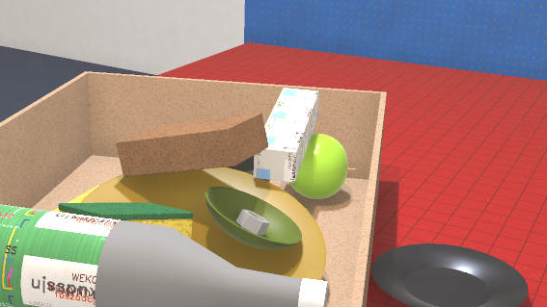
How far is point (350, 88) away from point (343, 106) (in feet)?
1.591

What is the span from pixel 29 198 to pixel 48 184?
0.172 feet

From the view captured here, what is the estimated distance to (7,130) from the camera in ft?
2.762

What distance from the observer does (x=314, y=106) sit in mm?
940

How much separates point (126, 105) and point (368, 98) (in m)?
0.320

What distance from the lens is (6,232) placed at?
545 mm

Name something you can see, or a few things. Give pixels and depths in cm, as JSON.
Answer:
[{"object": "plate", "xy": [450, 280], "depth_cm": 78.7}, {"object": "box", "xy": [287, 135], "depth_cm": 85.0}, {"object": "bowl", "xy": [252, 203], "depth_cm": 79.6}]

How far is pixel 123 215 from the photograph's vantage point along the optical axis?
663mm

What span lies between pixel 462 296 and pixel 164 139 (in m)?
0.320

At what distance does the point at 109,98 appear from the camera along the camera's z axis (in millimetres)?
1061

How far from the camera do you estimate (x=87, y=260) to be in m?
0.531

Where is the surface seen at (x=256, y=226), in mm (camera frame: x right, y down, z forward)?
(-16, 69, 746)

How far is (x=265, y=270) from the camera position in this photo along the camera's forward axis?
0.738 meters

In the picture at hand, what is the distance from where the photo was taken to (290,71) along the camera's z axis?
1599mm

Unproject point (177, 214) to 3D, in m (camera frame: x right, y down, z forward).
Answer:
(-0.085, 0.054, 0.707)
